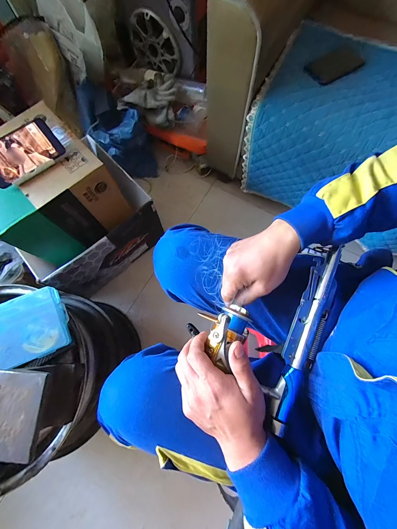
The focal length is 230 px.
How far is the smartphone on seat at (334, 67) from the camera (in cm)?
61.7
